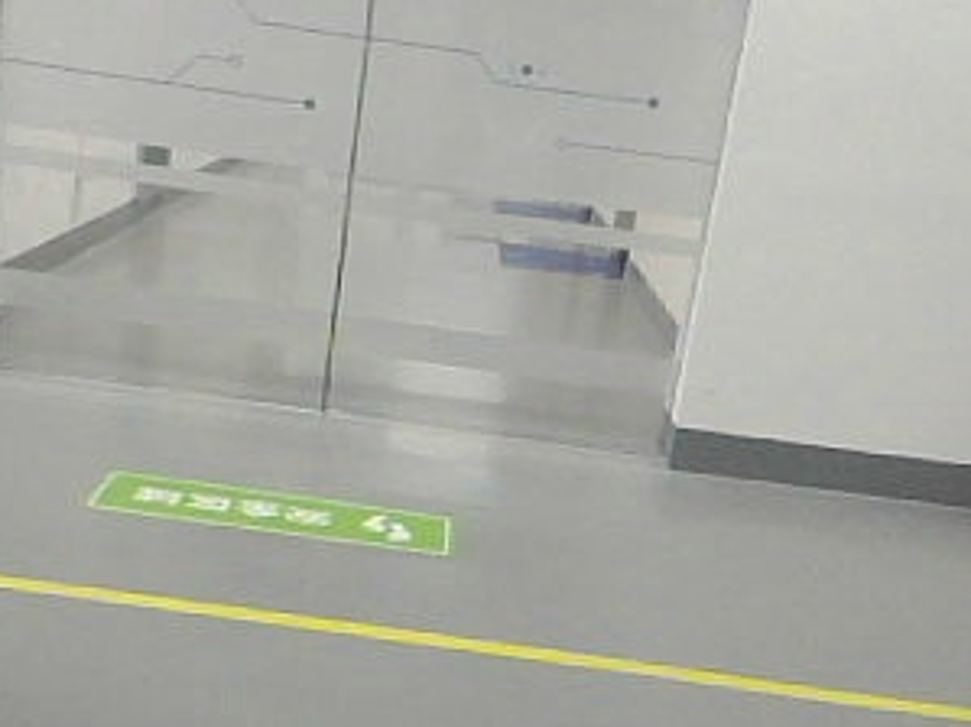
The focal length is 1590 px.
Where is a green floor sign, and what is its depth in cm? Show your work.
Pixel: (125, 494)
Opposite edges: (100, 488), (451, 536)
Size in pixels = √((451 − 100)² + (536 − 488)²) = 354 px
Real size ≈ 76.8 cm
Distance = focal length × real size ÷ size in pixels = 1590 × 76.8 ÷ 354 = 344.9 cm
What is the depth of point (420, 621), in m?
2.910
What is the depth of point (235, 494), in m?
3.505
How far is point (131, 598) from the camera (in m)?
2.842
